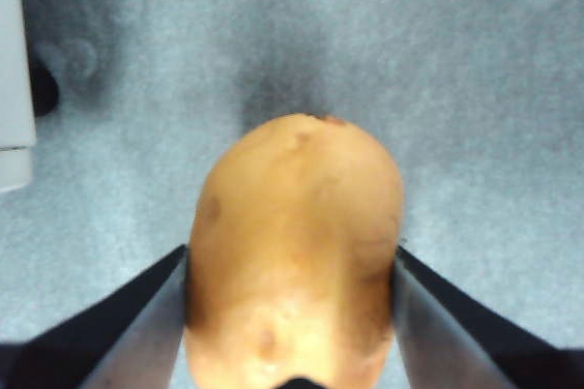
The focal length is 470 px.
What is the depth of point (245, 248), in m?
0.11
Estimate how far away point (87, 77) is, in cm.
17.9
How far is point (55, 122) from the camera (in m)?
0.18
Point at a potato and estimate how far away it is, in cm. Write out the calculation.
Location: (300, 207)
Edge pixels: (189, 258), (390, 272)
Size in pixels = sqrt((390 - 189)**2 + (272 - 258)**2) = 201 px
Physical size ~ 5.1 cm
Distance from the camera = focal length * physical size / size in pixels = 470 * 5.1 / 201 = 11.9 cm
